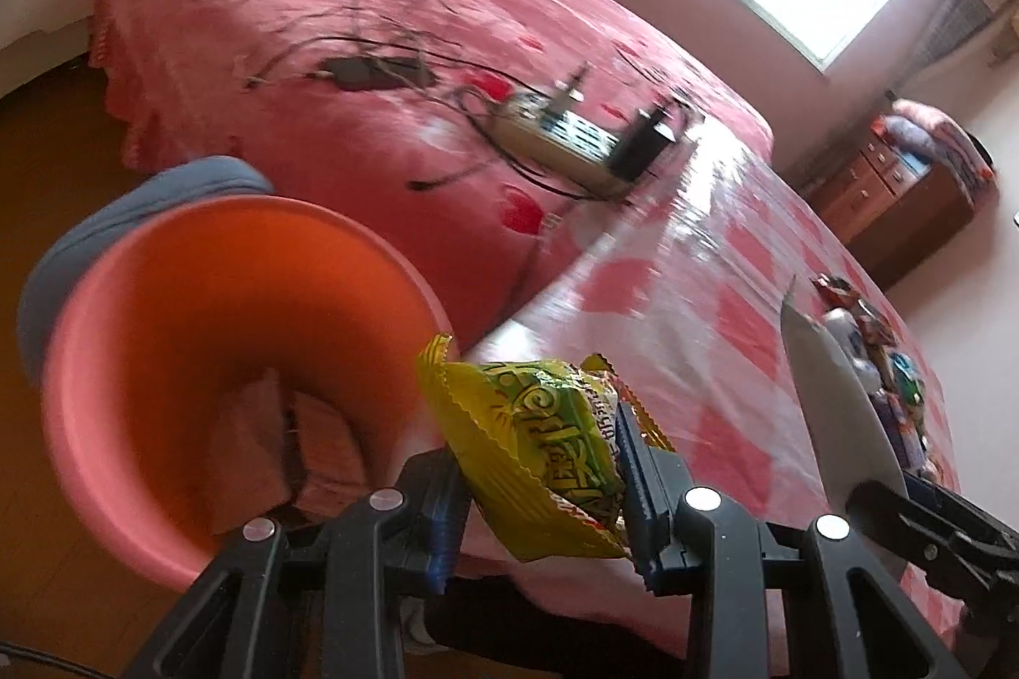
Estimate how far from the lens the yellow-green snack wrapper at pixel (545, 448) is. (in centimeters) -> Estimated at 9.1cm.
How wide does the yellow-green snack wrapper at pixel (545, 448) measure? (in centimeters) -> Probably around 3.6cm.
